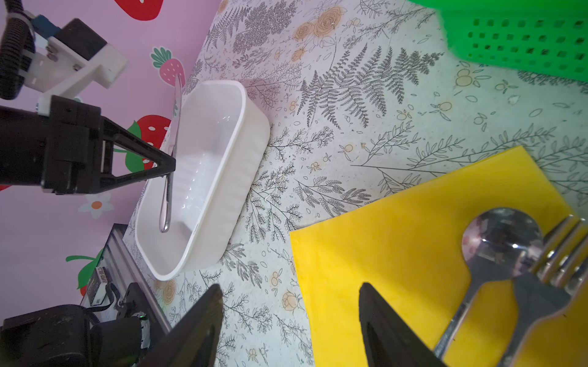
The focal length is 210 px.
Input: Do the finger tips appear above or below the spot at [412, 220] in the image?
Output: The finger tips appear below the spot at [412, 220] in the image.
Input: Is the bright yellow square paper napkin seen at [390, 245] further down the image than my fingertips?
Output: No.
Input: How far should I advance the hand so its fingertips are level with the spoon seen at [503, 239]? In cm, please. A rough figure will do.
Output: 3 cm or so.
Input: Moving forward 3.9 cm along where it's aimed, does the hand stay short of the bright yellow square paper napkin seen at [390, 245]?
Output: yes
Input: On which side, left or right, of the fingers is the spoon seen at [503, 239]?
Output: Easy: right.
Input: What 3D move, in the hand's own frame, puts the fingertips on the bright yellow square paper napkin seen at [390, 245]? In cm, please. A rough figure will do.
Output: It's 9 cm to the right, 4 cm down and 7 cm forward.
